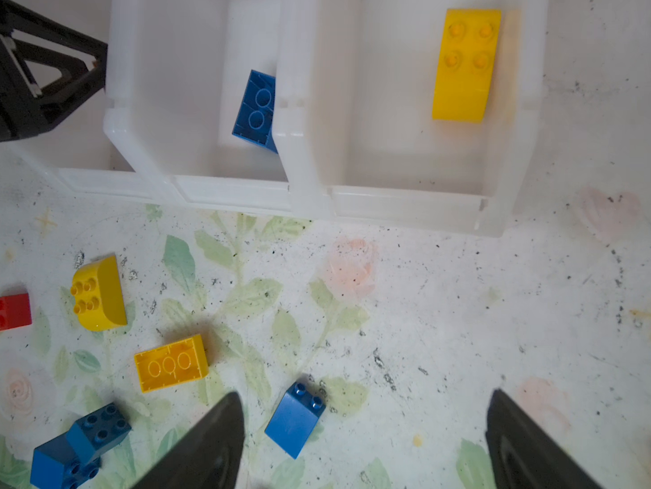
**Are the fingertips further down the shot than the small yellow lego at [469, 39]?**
yes

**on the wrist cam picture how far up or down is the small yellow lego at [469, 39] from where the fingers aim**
up by 10.4 cm

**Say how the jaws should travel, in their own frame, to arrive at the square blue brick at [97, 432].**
left by 23.6 cm, down by 17.8 cm, forward by 10.5 cm

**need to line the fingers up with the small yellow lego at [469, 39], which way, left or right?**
right

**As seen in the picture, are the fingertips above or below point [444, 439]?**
above

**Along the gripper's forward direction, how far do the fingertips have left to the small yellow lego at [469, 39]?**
14.1 cm

